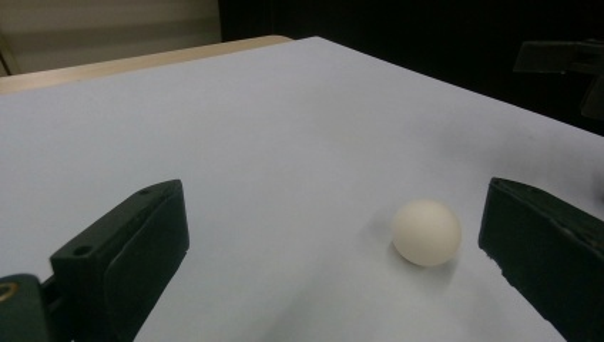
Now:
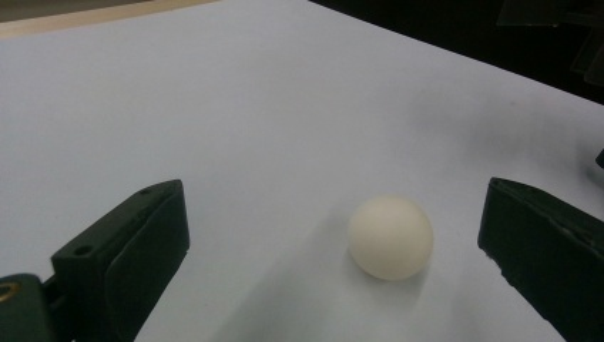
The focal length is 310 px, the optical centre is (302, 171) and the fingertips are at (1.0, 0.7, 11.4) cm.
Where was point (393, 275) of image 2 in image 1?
[430, 262]
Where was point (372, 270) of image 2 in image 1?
[412, 257]
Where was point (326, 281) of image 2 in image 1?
[374, 266]
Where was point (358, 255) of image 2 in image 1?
[400, 246]
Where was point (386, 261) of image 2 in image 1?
[424, 248]
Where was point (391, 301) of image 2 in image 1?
[427, 284]
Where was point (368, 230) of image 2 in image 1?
[409, 225]
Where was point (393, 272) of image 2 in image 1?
[430, 259]
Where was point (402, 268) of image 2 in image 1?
[437, 256]
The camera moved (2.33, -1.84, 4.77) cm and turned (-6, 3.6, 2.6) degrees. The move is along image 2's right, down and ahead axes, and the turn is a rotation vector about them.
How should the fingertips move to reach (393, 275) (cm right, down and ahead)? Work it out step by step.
Same point in image 1: (430, 262)
Lens distortion: small
With the camera's turn undone = (430, 262) rotated by (6, -3.6, -2.6) degrees = (408, 221)
Shift in y = 221 − 275 = -54 px
Pixels from centre = 221 − 171 = 50 px
Depth = (focal length × move down − pixels from centre × move ahead) ÷ shift = (310 × (-1.84) − 50 × 4.77) ÷ (-54) = (-570.4 − 238.5) ÷ (-54) = -808.9 ÷ (-54) = 15.0 cm
Right of the camera = (x − centre x) × depth ÷ focal length = (393 − 302) × 15.0 ÷ 310 = 4.4 cm
Down from the camera = (y − centre y) × depth ÷ focal length = (275 − 171) × 15.0 ÷ 310 = 5.0 cm
Offset = (right, down, depth) − fingertips = (4.4, 5.0, 15.0) − (1.0, 0.7, 11.4) = (3.4, 4.3, 3.6) cm
Would the fingertips close on that exact spot? no
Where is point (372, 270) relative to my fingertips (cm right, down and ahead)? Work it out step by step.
Same point in image 1: (412, 257)
Lens distortion: small
With the camera's turn undone = (412, 257) rotated by (6, -3.6, -2.6) degrees = (391, 217)
Shift in y = 217 − 270 = -53 px
Pixels from centre = 217 − 171 = 46 px
Depth = (focal length × move down − pixels from centre × move ahead) ÷ shift = (310 × (-1.84) − 46 × 4.77) ÷ (-53) = (-570.4 − 219.42) ÷ (-53) = -789.82 ÷ (-53) = 14.9 cm
Right of the camera = (x − centre x) × depth ÷ focal length = (372 − 302) × 14.9 ÷ 310 = 3.4 cm
Down from the camera = (y − centre y) × depth ÷ focal length = (270 − 171) × 14.9 ÷ 310 = 4.8 cm
Offset = (right, down, depth) − fingertips = (3.4, 4.8, 14.9) − (1.0, 0.7, 11.4) = (2.4, 4.1, 3.5) cm
Would the fingertips close on that exact spot? no
